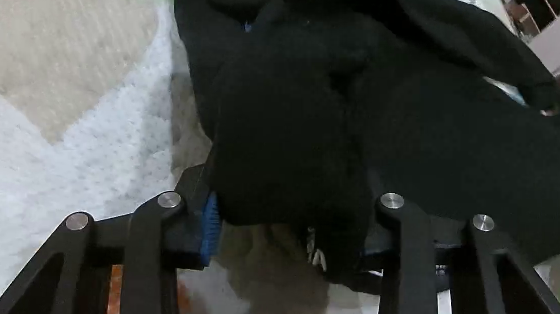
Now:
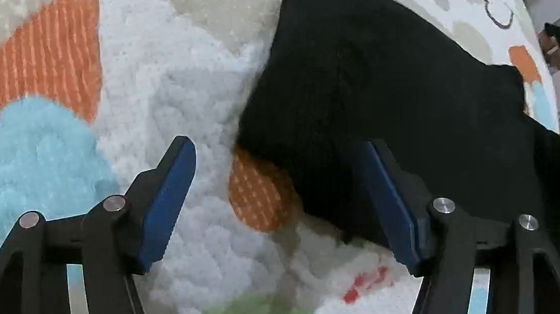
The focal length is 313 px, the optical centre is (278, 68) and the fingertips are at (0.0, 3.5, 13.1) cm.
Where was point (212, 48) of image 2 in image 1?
[29, 137]
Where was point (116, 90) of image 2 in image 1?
out of view
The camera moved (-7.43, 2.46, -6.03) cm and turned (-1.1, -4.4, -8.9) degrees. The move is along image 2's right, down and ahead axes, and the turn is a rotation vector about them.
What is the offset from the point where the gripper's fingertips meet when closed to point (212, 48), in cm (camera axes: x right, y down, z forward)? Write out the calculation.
Same point in image 1: (29, 137)
Lens distortion: too large to triangulate
Depth ≈ 18.2 cm
Right of the camera = (x − centre x) × depth ÷ focal length = (212 − 278) × 18.2 ÷ 313 = -3.8 cm
Down from the camera = (y − centre y) × depth ÷ focal length = (48 − 68) × 18.2 ÷ 313 = -1.2 cm
From the fingertips = (right, down, depth) − fingertips = (-3.8, -1.2, 18.2) − (0.0, 3.5, 13.1) = (-3.8, -4.7, 5.1) cm
Between the fingers? no
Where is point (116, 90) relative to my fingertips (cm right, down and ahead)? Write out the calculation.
Same point in image 1: out of view, so can't triangulate
Depth ≈ 14.3 cm
Right of the camera ≈ -8.2 cm
Down from the camera ≈ 1.1 cm
From the fingertips = (right, down, depth) − fingertips = (-8.2, 1.1, 14.3) − (0.0, 3.5, 13.1) = (-8.2, -2.4, 1.2) cm
Between the fingers? no
